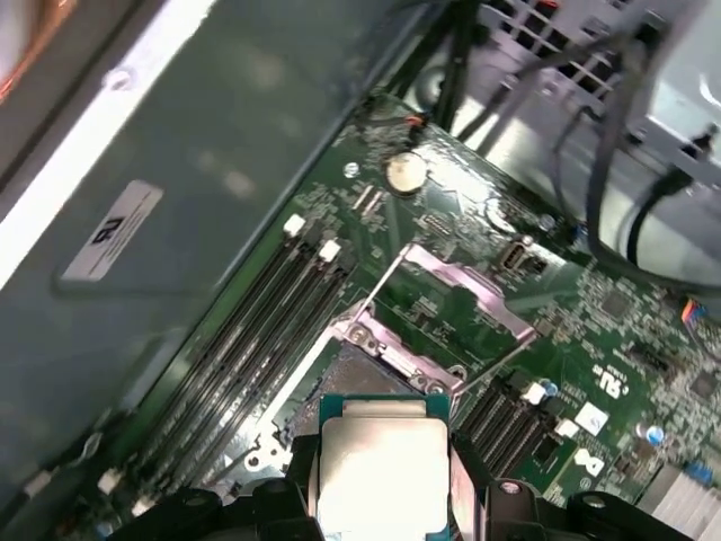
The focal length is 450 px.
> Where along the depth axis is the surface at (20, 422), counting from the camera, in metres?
0.140 metres.
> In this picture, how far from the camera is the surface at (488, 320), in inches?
8.7 inches.
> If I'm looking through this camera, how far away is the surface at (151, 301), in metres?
0.164 metres.
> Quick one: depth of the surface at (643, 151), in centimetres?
23.6 centimetres.
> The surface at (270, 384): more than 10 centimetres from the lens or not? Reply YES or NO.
YES.
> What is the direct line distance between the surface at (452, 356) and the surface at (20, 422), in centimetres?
17.3 centimetres.
